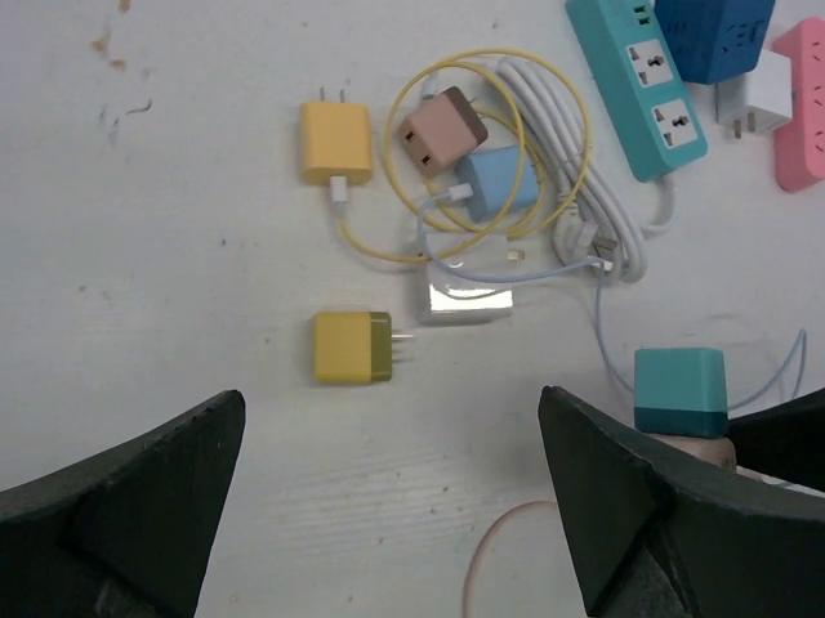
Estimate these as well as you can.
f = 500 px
To look directly at the teal plug near (679, 380), should a person facing the camera head-on turn right or left?
left
After an up-down flip of the picture, where would the beige cube socket near (445, 129) sit relative to the teal plug near (679, 380): right or left?
left
If you extend the line from the white adapter near (754, 102) through the yellow plug near (337, 135) beyond the yellow plug near (337, 135), does it keep heading right or left horizontally?
left
To slide the white adapter near (754, 102) to the horizontal centre of the photo, which way should it move, right or left?
left
